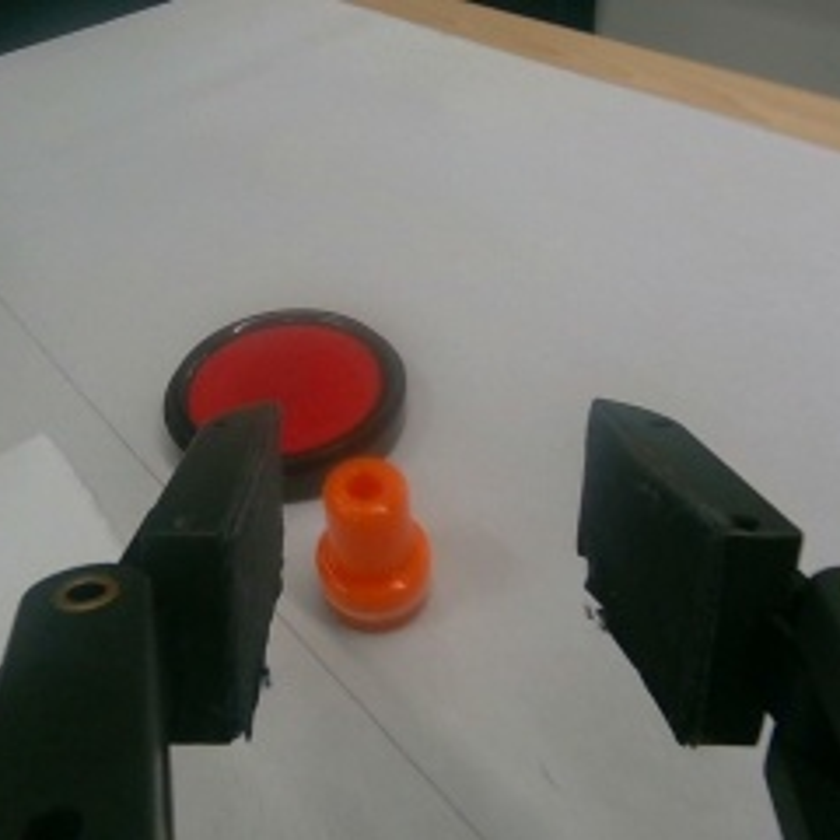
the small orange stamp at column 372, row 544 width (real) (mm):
24
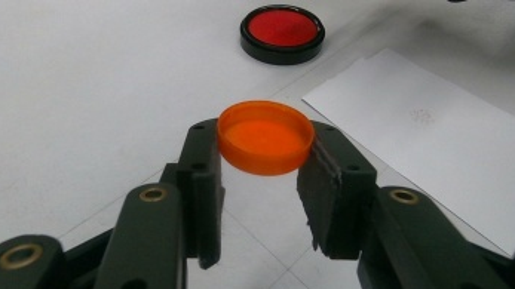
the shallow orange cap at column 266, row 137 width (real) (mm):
31
